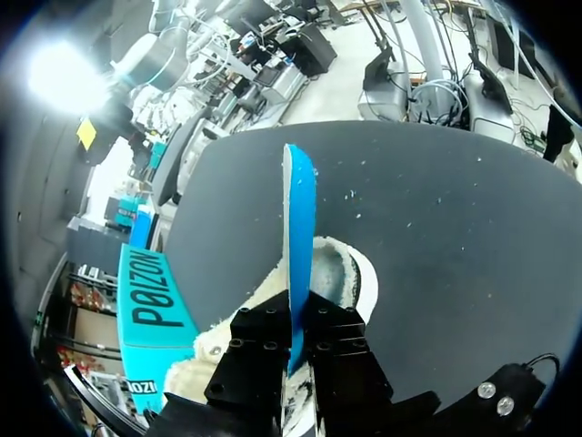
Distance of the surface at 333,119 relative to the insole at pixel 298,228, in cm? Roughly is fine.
They're about 142 cm apart.
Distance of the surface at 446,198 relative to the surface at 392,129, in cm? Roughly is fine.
They're about 10 cm apart.
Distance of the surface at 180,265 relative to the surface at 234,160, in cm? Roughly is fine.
They're about 28 cm apart.
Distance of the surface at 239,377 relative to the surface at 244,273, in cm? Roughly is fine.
They're about 21 cm apart.
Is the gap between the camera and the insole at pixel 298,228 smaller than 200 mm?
Yep
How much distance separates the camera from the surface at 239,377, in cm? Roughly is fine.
Somewhere near 5 cm.
